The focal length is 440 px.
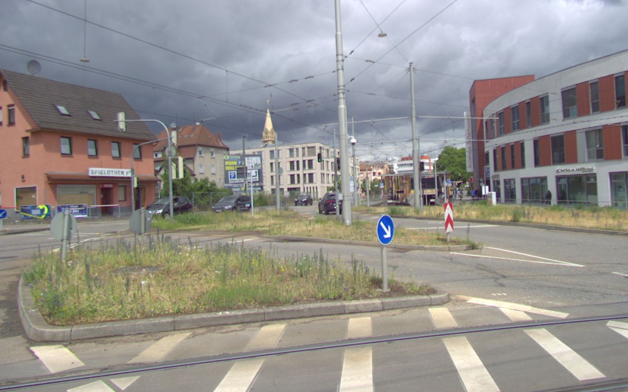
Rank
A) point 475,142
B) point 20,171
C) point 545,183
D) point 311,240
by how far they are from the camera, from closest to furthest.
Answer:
point 311,240
point 20,171
point 545,183
point 475,142

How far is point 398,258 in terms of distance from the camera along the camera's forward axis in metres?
10.2

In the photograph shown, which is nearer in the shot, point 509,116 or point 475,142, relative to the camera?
point 509,116

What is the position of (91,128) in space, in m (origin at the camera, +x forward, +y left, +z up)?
(34.49, 17.53, 5.23)

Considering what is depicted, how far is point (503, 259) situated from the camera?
9.92 meters

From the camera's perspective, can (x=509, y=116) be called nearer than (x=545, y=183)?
No

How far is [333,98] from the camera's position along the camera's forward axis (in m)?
17.6

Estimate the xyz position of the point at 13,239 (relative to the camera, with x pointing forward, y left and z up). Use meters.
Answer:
(17.13, 11.67, -1.65)

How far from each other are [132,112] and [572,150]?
133 feet

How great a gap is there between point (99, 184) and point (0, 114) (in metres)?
8.85

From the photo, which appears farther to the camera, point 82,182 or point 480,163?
point 480,163

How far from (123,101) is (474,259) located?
39.4 meters

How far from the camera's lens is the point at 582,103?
38.4 meters

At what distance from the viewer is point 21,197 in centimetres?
3203

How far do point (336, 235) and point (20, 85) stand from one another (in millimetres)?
30852

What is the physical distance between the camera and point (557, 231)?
15969mm

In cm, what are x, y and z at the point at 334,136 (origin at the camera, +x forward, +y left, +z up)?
(1974, -91, 261)

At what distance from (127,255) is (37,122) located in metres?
27.5

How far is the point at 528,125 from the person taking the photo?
45.3 metres

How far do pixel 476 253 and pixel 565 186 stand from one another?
35.9 meters

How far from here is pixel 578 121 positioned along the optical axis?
3885 centimetres

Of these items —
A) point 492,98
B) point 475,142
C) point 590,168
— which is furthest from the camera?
point 475,142

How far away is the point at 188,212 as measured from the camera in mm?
25204
